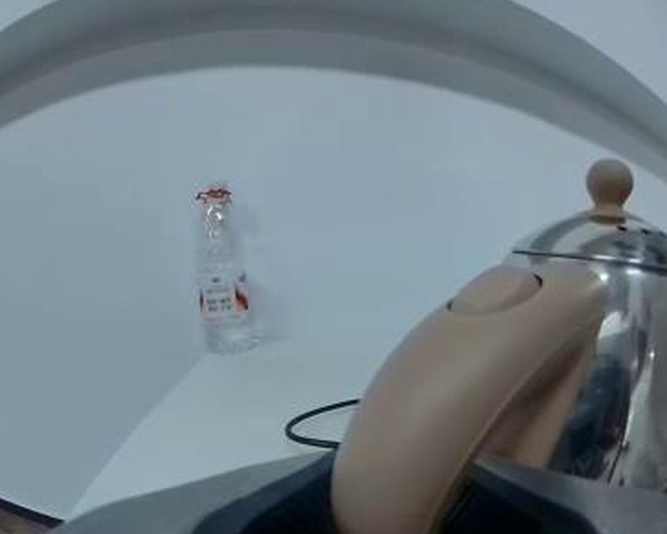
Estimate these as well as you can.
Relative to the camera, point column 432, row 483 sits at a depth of 2 inches.
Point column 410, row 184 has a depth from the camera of 22 inches.
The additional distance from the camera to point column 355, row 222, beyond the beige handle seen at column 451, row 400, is 20 inches.
